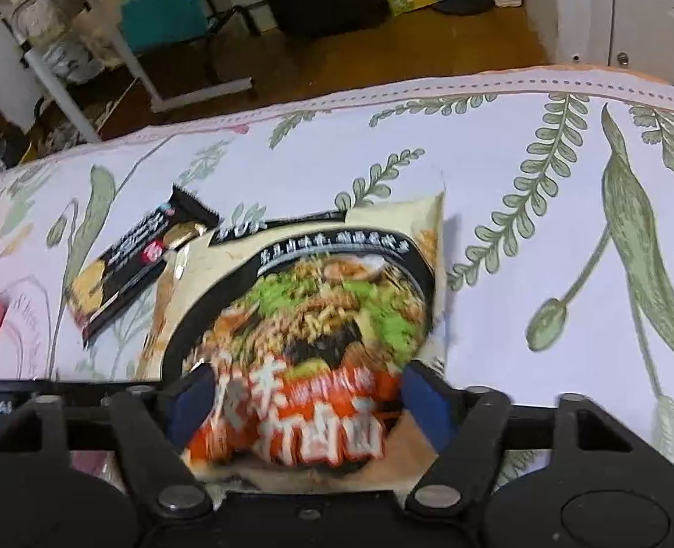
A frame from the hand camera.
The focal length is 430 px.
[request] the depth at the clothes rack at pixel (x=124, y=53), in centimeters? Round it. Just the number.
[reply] 112
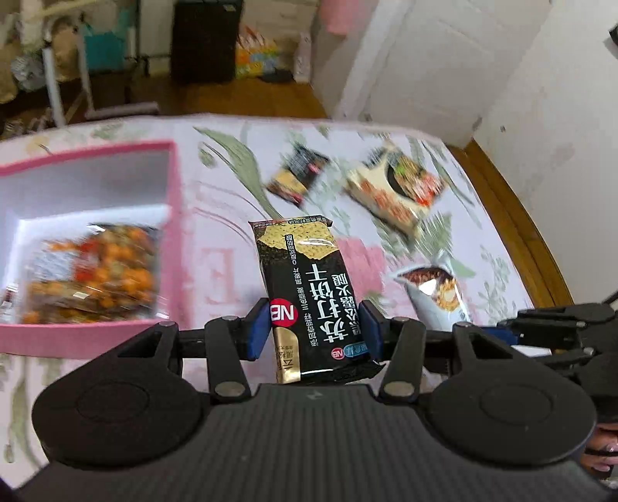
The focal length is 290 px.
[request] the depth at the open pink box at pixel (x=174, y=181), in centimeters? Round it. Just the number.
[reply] 25
